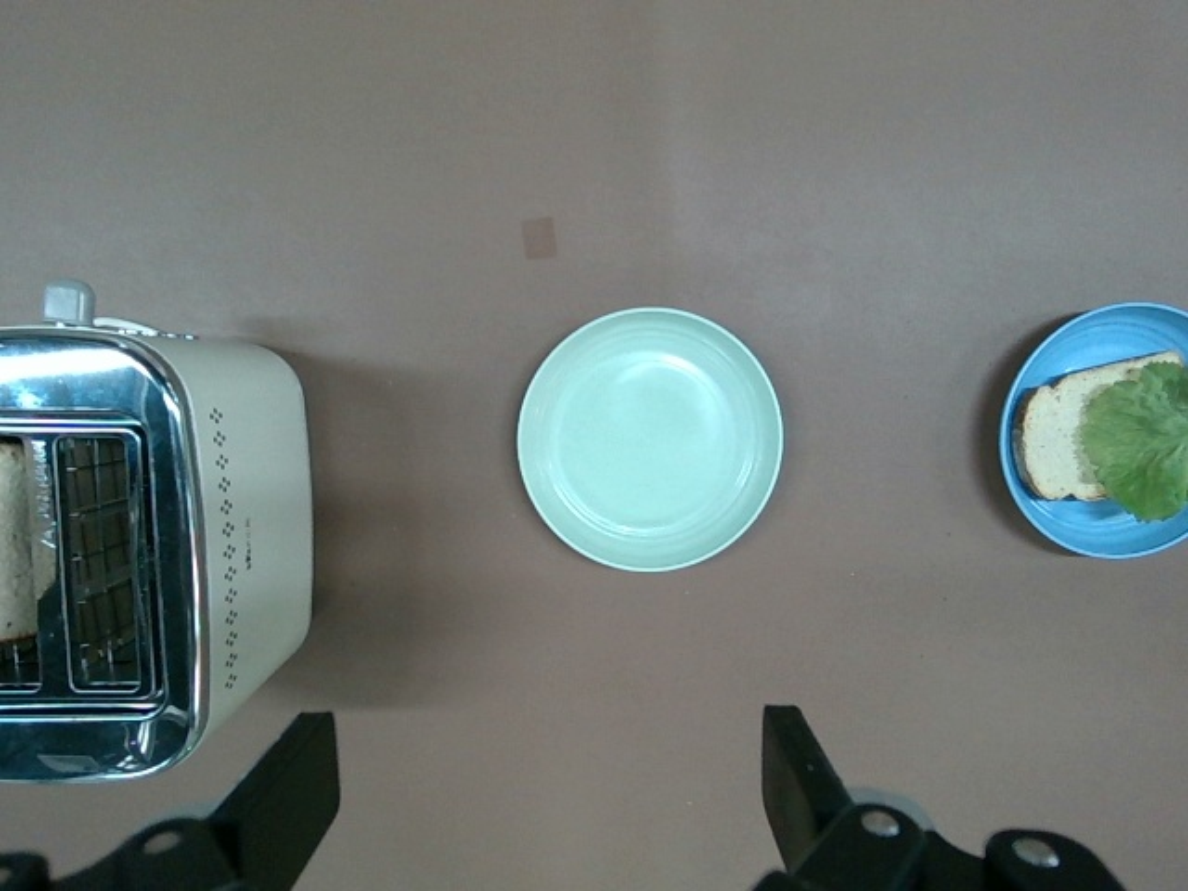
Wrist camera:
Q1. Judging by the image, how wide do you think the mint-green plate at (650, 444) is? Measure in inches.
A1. 7.8 in

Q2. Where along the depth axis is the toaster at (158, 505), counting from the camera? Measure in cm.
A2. 37.5 cm

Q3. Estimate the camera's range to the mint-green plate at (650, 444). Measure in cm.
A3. 55.6 cm

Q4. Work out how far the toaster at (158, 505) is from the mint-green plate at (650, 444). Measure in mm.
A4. 328 mm

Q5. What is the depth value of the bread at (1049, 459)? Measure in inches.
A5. 21.8 in

